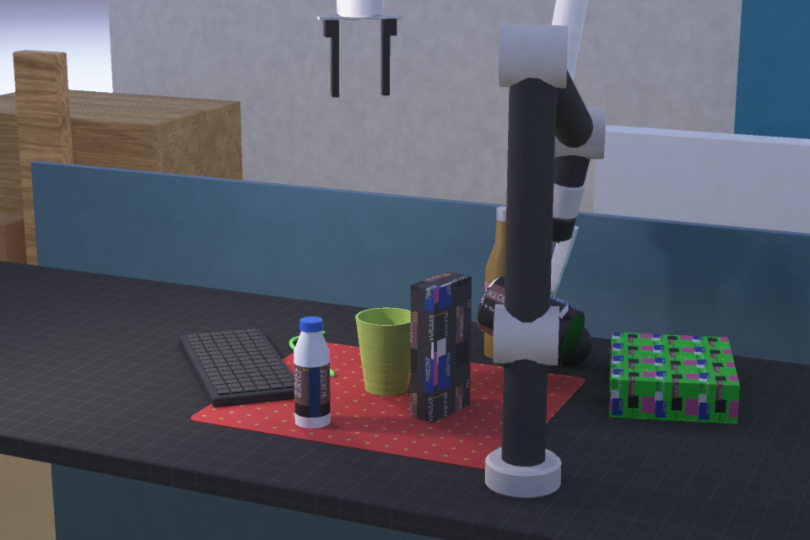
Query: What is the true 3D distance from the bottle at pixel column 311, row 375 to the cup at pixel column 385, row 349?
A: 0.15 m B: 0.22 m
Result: A: 0.15 m
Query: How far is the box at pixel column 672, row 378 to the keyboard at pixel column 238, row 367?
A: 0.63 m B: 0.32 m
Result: A: 0.63 m
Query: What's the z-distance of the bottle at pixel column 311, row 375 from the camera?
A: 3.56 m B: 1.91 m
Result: B: 1.91 m
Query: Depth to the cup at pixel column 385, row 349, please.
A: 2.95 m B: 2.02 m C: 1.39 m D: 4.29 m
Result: B: 2.02 m
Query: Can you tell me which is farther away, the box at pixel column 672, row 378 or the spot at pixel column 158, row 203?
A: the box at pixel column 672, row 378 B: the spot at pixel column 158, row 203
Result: B: the spot at pixel column 158, row 203
